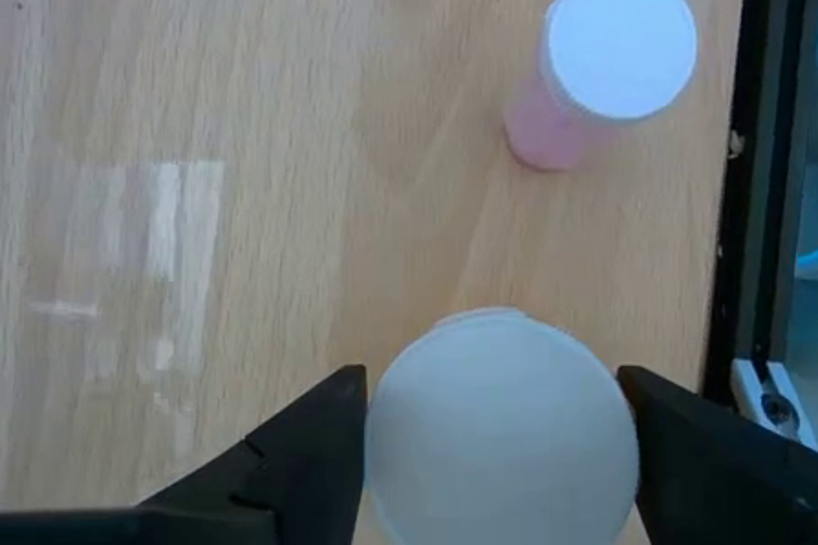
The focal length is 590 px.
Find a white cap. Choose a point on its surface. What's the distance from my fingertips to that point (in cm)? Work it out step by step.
Where the fingertips would meet: at (492, 398), depth ~ 11.0 cm
White cap: at (621, 24), depth ~ 10.0 cm
Forward = object depth - fingertip depth = 10.0 - 11.0 = -1.0 cm
Right of the fingertips ~ 2.1 cm
Down from the fingertips ~ -6.5 cm
Total distance = sqrt(forward**2 + right**2 + down**2) = sqrt((-1.0)**2 + 2.1**2 + (-6.5)**2) = 6.9 cm
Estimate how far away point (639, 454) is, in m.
0.093
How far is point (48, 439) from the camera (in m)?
0.161
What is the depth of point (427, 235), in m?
0.163
